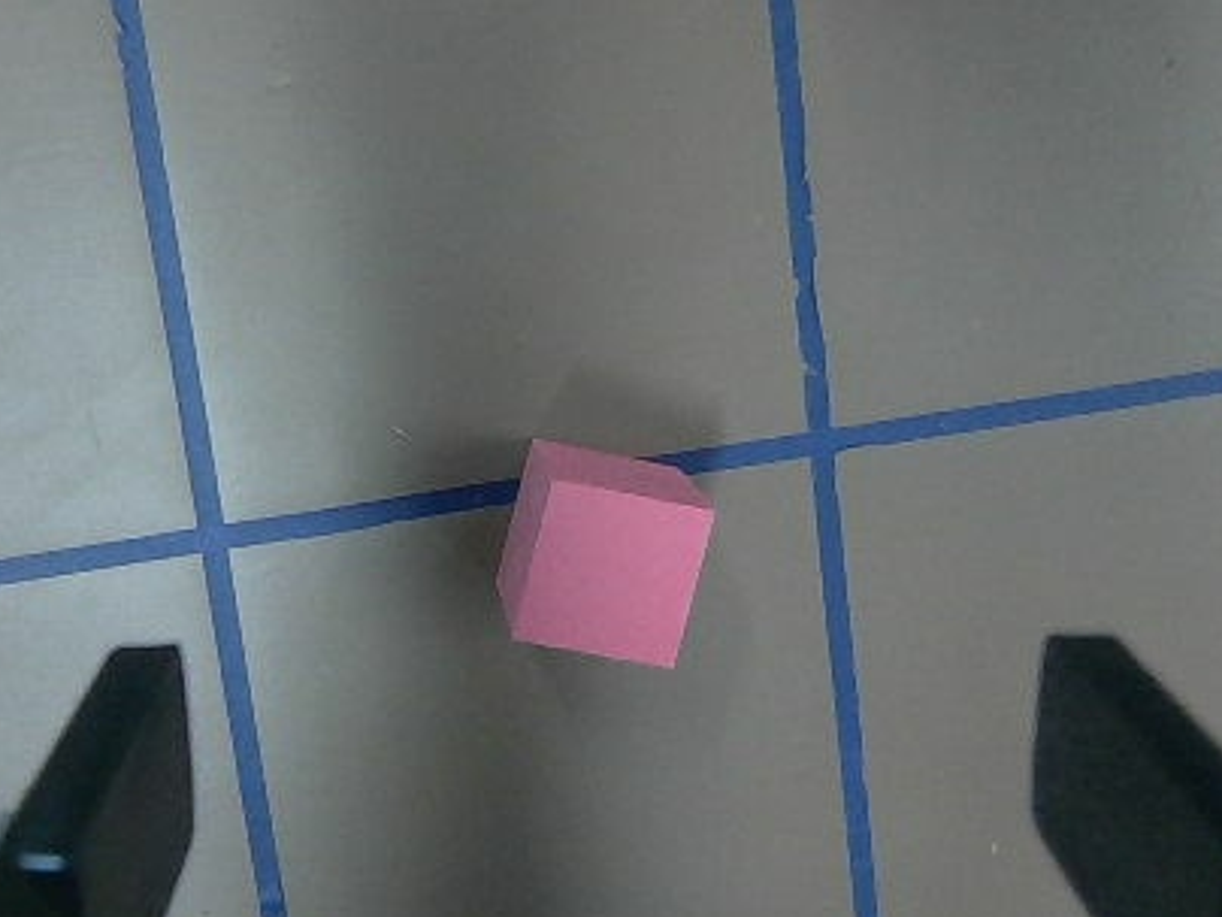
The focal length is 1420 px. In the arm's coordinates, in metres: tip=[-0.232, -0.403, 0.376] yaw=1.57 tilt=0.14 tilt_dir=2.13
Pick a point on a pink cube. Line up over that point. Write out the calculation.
Pink cube: pixel (609, 528)
Spot straight below the gripper: (442, 299)
Gap right in the picture ≈ 0.052 m
Gap up in the picture ≈ -0.073 m
Picture right, in the arm's axes = (cos(yaw), sin(yaw)) = (cos(1.57), sin(1.57)) = (0.001, 1.000)
Picture up, in the arm's axes = (-sin(yaw), cos(yaw)) = (-1.000, 0.001)
Move = gap right × picture right + gap up × picture up = 0.052 × (0.001, 1.000) + (-0.073) × (-1.000, 0.001) = (0.073, 0.052) m
Target = tip + move = (-0.232, -0.403) + (0.073, 0.052) = (-0.159, -0.351) m
Length of the move = √(0.073² + 0.052²) = 0.090 m
Lined up before moving (within 0.02 m)? 0.090 ≥ 0.02, so no
